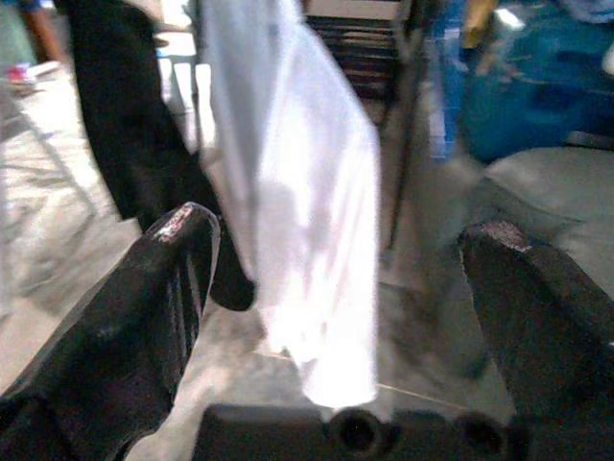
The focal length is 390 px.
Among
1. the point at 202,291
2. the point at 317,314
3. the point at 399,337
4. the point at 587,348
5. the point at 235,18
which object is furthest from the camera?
the point at 399,337

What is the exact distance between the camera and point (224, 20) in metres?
0.505

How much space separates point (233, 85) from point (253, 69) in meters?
0.060

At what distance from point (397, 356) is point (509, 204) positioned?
0.490 metres

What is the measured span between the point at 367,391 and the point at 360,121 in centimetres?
45.7

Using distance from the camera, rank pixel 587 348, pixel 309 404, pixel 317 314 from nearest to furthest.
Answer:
1. pixel 587 348
2. pixel 317 314
3. pixel 309 404

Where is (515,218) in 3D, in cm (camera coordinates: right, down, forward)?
(29.8, -1.3, 55.4)

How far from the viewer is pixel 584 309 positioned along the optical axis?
6.3 cm

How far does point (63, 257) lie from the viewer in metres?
1.125

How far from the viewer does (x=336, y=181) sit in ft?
1.487

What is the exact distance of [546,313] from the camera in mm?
68

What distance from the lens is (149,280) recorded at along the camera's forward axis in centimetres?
6.4

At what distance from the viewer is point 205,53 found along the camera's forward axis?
1.842 feet

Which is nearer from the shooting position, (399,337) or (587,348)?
(587,348)

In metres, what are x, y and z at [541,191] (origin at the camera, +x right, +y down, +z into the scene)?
(0.319, -0.049, 0.527)

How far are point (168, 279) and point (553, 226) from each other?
540 mm

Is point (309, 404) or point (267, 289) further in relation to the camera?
point (309, 404)

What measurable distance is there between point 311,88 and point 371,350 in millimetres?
378

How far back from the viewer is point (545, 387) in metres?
0.070

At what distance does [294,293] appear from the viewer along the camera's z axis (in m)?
0.600

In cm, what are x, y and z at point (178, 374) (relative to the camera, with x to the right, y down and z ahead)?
(-2.5, 2.9, 7.6)

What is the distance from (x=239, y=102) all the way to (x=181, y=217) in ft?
1.668

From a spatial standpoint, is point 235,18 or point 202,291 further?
point 235,18
